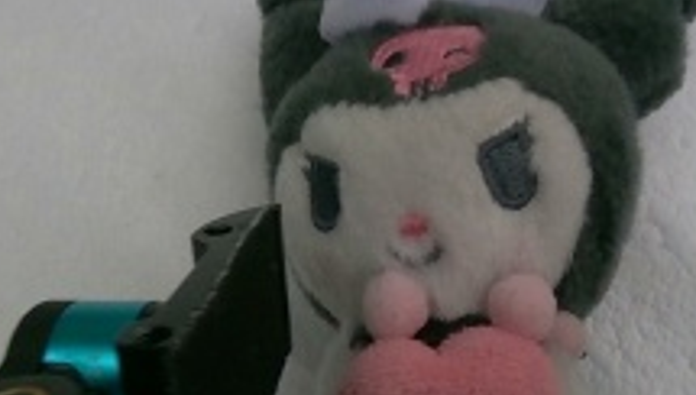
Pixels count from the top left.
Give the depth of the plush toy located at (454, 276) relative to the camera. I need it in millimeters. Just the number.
97
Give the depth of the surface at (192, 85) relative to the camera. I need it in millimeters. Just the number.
169
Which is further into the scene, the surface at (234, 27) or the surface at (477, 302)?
surface at (234, 27)
